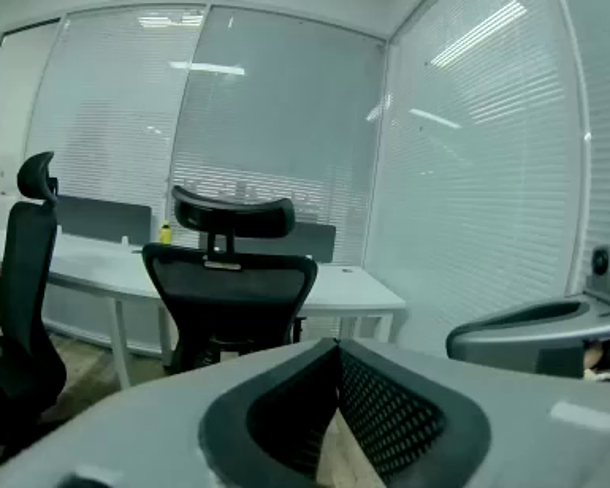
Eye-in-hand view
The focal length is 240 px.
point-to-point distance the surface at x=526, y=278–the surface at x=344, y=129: 129 centimetres
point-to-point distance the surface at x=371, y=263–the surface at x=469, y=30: 131 centimetres
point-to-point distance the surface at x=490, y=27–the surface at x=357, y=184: 109 centimetres
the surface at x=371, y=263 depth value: 143 centimetres
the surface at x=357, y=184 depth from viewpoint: 147 centimetres
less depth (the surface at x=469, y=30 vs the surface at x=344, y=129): The surface at x=469, y=30
